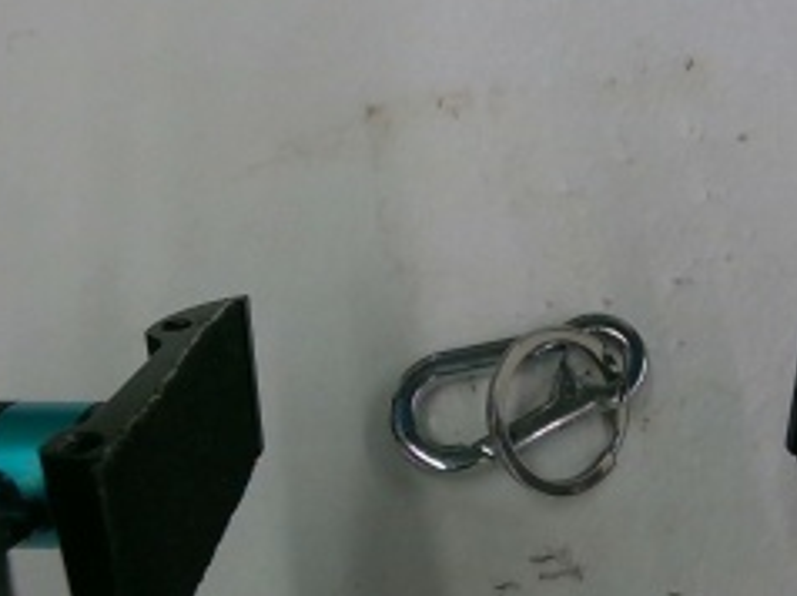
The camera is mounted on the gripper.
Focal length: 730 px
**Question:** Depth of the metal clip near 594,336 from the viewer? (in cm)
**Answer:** 13

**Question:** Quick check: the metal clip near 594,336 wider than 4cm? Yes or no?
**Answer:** no

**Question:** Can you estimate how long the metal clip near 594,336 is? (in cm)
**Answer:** 4

